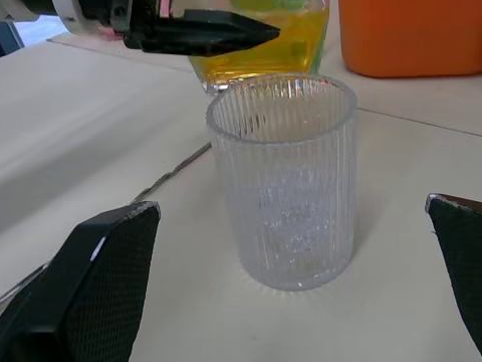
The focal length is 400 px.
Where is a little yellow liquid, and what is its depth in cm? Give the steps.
Location: (306, 29)
Opposite edges: (192, 64), (324, 37)
Span in the image = sqrt((324 - 192)^2 + (64 - 37)^2) = 135 px
Physical span: about 9.0 cm
Distance = focal length * physical span / span in the image = 400 * 9.0 / 135 = 26.7 cm
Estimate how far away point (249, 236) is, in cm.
19.6
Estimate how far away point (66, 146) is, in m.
0.35
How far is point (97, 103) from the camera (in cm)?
41.7
